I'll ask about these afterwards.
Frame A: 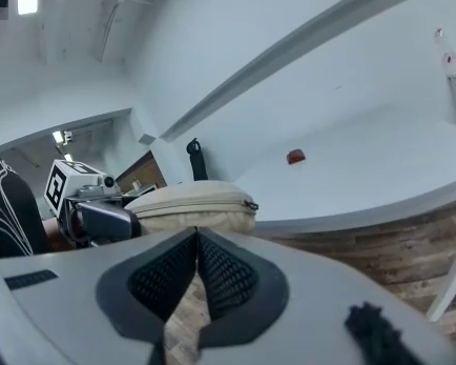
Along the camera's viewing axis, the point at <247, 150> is 1.56m out.
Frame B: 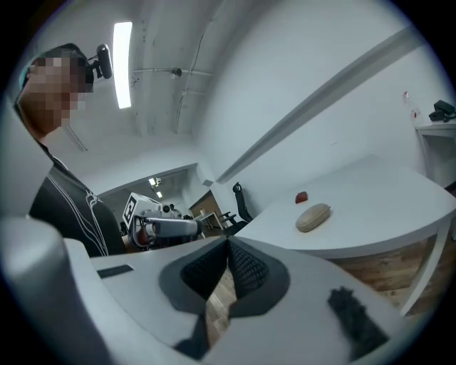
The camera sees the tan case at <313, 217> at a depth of 0.32m.
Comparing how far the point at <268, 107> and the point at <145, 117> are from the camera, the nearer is the point at <268, 107>.
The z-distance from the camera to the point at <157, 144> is 2.10m.
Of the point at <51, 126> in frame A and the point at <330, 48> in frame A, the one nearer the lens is the point at <330, 48> in frame A.
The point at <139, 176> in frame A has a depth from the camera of 3.35m.
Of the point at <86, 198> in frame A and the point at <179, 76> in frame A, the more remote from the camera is the point at <179, 76> in frame A.
